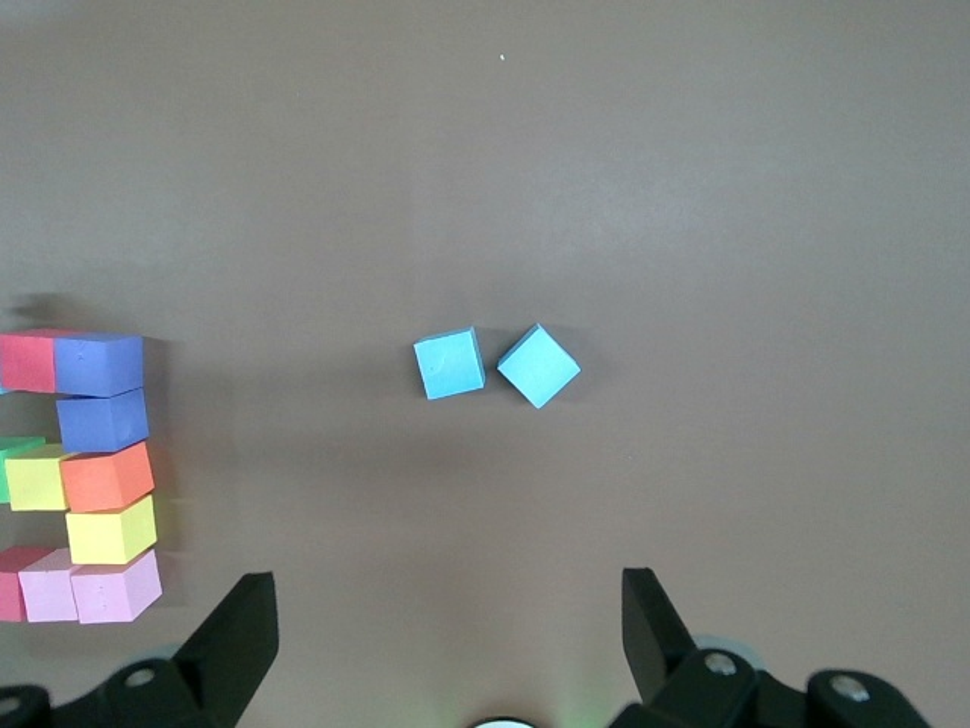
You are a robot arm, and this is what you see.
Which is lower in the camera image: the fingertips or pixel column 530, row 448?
the fingertips
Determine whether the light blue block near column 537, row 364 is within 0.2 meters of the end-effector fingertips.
nope
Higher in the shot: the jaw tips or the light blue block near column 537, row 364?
the light blue block near column 537, row 364
